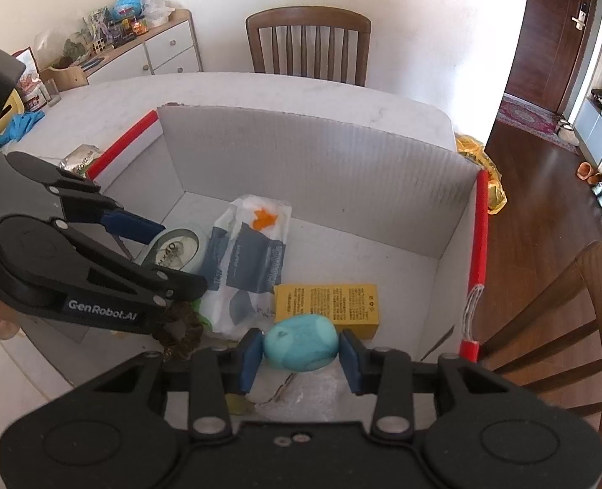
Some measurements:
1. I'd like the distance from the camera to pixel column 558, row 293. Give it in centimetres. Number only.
32.3
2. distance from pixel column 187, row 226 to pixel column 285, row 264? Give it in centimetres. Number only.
8.9
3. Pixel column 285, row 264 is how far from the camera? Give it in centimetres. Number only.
26.4
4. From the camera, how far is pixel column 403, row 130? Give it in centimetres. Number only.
38.7
